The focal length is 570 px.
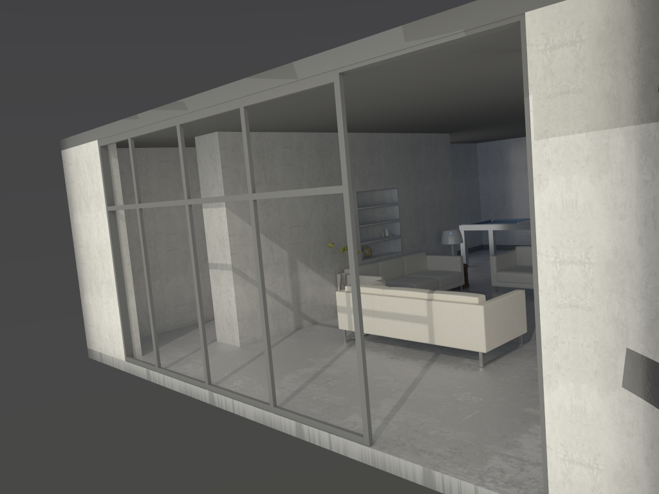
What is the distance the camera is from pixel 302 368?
18.7ft

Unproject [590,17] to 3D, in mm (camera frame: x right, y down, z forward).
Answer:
(1140, -1003, 2494)

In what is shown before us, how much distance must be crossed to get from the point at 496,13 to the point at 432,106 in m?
3.09

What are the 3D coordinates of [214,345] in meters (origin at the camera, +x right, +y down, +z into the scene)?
(-1.38, 1.19, 6.85)

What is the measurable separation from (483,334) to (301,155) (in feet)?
11.2

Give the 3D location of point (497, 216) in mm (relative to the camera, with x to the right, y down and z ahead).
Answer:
(3884, -705, 13171)

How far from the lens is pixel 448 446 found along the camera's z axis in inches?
148

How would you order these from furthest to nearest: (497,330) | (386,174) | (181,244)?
(386,174), (181,244), (497,330)

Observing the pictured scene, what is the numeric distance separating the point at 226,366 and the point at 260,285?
6.01 ft

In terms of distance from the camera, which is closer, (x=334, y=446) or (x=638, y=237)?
(x=638, y=237)

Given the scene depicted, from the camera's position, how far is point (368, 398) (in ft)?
12.6

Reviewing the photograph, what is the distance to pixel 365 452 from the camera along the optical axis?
153 inches

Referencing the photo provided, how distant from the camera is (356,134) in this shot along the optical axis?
8048 millimetres

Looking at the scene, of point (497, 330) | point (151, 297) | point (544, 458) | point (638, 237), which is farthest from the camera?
point (151, 297)

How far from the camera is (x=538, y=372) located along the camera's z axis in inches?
114

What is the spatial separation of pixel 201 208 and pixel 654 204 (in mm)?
6620

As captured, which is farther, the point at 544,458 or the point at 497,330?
the point at 497,330

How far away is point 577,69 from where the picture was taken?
2.56m

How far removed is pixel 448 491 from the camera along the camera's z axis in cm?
341

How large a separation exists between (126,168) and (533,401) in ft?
18.5

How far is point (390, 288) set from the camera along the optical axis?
6.02m

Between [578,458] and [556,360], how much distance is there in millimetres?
492

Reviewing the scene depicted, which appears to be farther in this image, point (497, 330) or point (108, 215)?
point (108, 215)
